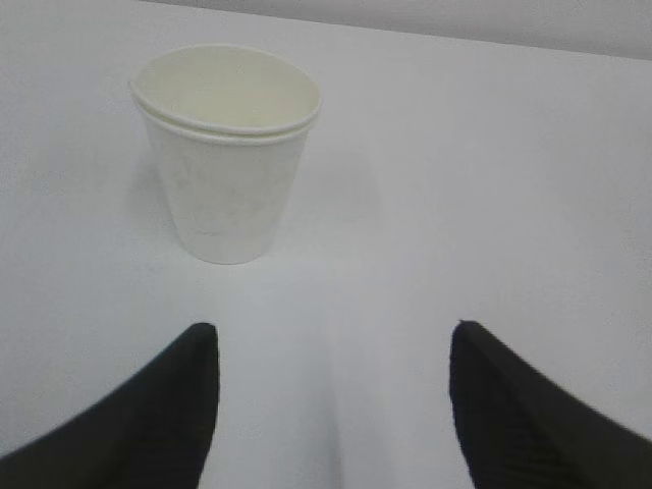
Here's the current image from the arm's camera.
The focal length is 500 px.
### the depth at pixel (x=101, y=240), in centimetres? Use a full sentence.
Pixel (x=101, y=240) sits 25.3 centimetres from the camera.

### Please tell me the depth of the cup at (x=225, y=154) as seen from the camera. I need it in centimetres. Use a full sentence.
The distance between the lens and the cup at (x=225, y=154) is 19.8 centimetres.

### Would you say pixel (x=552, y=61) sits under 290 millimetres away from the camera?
nope

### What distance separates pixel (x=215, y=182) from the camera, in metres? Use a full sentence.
From where the picture was taken, pixel (x=215, y=182) is about 0.210 metres away.

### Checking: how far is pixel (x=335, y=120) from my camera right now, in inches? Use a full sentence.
Looking through the camera, pixel (x=335, y=120) is about 14.5 inches away.

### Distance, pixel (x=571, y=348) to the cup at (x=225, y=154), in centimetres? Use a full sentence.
A straight line from pixel (x=571, y=348) to the cup at (x=225, y=154) would be 19.2 centimetres long.

